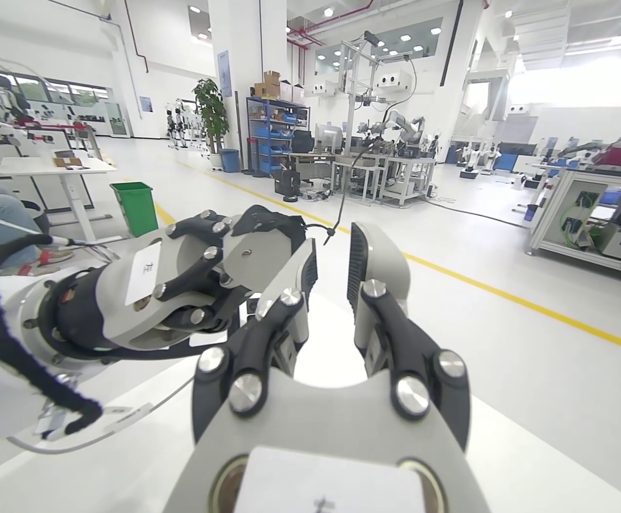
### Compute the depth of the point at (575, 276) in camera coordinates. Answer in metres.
1.9 m.

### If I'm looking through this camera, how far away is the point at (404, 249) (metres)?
2.3 m.

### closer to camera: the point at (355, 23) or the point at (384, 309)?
The point at (384, 309).

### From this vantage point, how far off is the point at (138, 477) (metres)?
0.3 m.

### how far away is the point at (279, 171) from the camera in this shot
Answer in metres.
3.9 m.

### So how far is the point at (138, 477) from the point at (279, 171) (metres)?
4.0 m.

